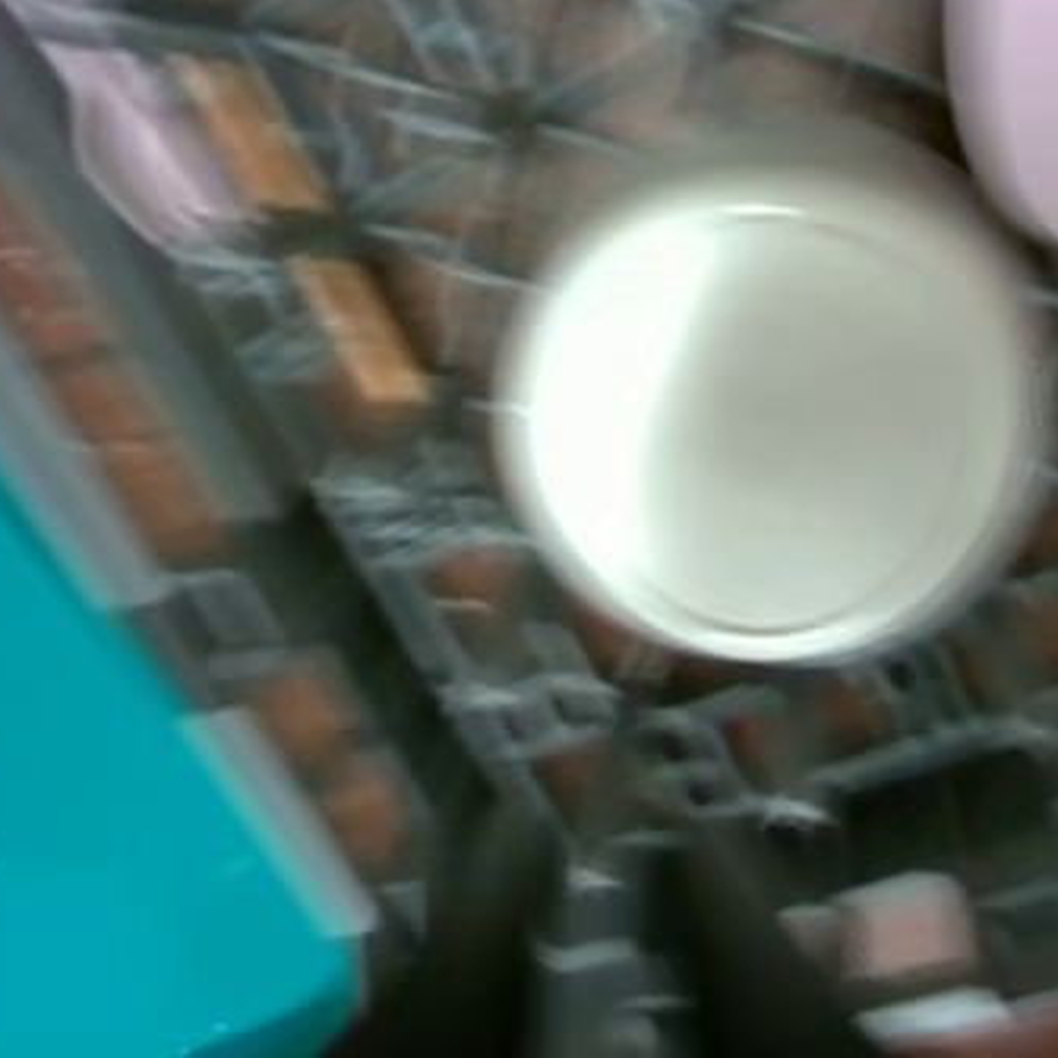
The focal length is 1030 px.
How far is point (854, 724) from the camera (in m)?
0.304
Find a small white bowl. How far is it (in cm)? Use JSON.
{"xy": [772, 367], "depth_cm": 18.6}
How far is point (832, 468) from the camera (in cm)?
19.1
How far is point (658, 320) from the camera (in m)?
0.186
